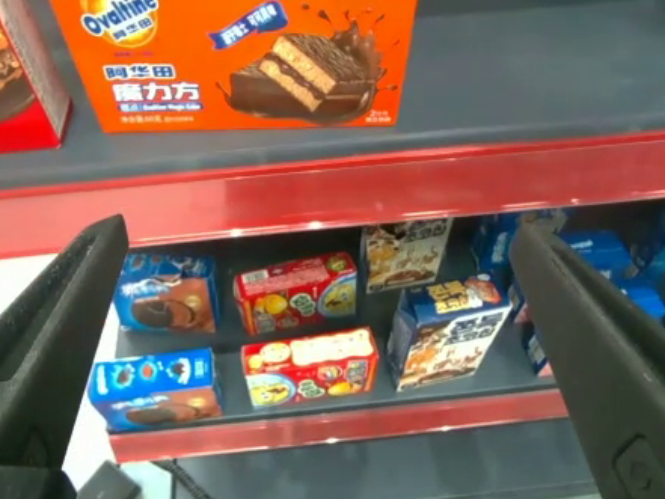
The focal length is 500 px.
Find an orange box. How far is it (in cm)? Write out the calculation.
Pixel: (234, 56)
Endpoints: (74, 60), (406, 60)
Size in pixels = 406 - 74 = 332 px
Real size ~ 16.8 cm
Distance from the camera = focal length * real size / size in pixels = 500 * 16.8 / 332 = 25.3 cm
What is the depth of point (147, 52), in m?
0.248
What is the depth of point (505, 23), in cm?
34.9
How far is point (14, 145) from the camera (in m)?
0.276
